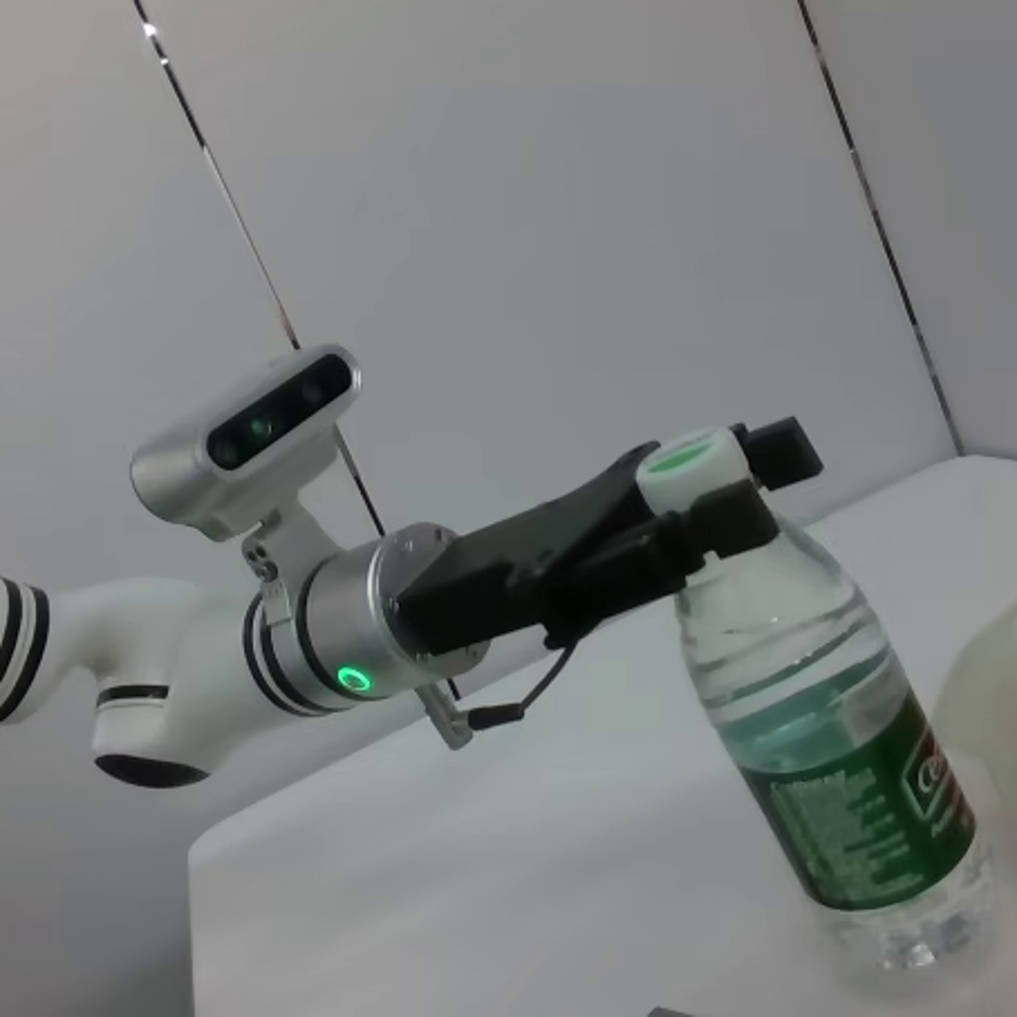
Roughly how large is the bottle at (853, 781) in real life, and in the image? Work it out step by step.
True size ≈ 15.5 cm
Edges: (733, 556), (947, 957)
Size in the image = √((947 - 733)² + (957 - 556)²) = 455 px
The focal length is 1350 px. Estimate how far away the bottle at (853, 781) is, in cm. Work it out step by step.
Distance from the camera = focal length · true size / size in the image = 1350 · 15.5 / 455 = 46.0 cm
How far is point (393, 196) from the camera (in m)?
0.873
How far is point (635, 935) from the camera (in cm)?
55.9
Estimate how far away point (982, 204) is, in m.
0.829
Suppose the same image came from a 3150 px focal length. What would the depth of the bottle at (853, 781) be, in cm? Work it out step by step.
Distance from the camera = focal length · true size / size in the image = 3150 · 15.5 / 455 = 107.3 cm
